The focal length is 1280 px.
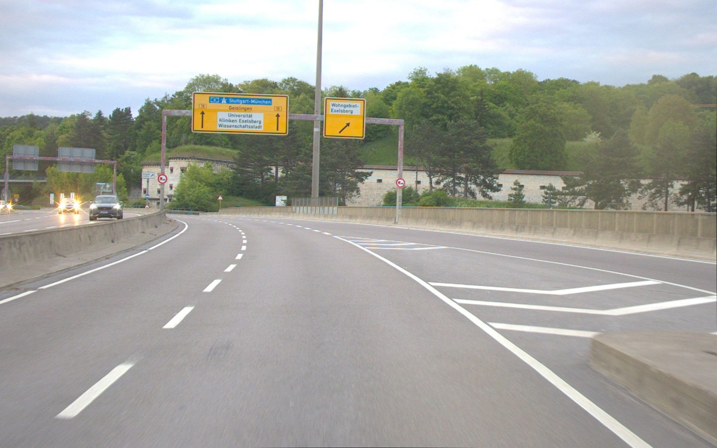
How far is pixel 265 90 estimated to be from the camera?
77.0 m

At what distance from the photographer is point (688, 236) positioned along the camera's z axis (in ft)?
120

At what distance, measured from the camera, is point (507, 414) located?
364 inches

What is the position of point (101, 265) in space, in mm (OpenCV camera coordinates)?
(-5727, 1030, 28781)

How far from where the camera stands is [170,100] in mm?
76438

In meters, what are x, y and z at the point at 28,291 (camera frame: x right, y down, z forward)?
(-5.30, 1.16, 20.68)

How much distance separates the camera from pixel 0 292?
1981cm

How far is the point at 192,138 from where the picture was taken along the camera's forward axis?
76.8 metres

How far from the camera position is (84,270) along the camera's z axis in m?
26.8

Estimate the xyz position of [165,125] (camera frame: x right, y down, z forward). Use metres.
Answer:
(-11.35, -5.57, 76.41)

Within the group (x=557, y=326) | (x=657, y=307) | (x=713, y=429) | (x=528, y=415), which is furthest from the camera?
(x=657, y=307)

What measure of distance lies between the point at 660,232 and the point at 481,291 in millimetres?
18844

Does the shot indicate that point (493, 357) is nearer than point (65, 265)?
Yes

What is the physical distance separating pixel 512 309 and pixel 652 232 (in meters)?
22.6

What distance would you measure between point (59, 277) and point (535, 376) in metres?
15.1

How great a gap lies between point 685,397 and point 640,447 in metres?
1.02

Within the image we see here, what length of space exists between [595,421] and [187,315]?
881cm

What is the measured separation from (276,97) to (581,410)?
6857 cm

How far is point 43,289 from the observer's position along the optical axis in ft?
70.3

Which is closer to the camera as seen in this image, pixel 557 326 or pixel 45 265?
pixel 557 326

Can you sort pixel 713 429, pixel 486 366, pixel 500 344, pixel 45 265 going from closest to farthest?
pixel 713 429 → pixel 486 366 → pixel 500 344 → pixel 45 265

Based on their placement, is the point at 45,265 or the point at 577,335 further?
the point at 45,265

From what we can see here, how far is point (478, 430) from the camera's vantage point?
8.50m
